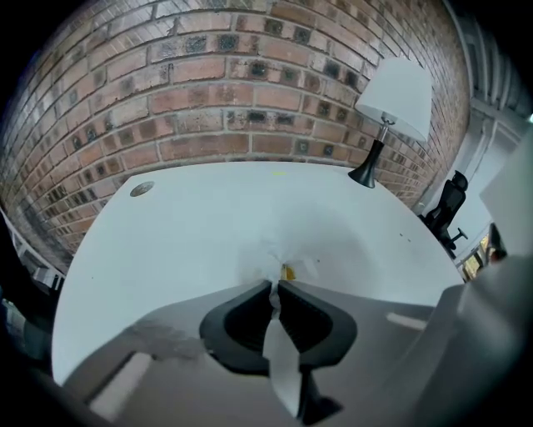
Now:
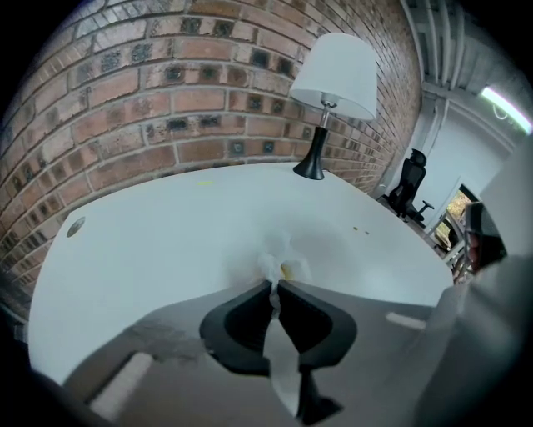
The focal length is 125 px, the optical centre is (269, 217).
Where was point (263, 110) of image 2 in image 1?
[330, 116]
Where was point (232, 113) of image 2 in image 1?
[304, 115]
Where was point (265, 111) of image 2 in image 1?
[331, 117]
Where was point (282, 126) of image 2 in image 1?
[343, 133]
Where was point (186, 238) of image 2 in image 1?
[276, 214]
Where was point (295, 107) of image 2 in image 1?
[356, 117]
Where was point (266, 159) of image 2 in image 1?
[324, 161]
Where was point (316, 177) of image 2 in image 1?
[368, 185]
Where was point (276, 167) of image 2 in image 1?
[334, 170]
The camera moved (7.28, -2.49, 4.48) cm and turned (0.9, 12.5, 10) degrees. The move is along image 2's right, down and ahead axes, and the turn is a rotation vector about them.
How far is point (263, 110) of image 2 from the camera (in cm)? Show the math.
Match in image 1: (330, 116)
Lens distortion: too large to triangulate
Estimated depth ~ 27.6 cm
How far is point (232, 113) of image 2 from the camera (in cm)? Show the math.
Match in image 1: (304, 115)
Lens distortion: too large to triangulate
Estimated depth ~ 24.7 cm
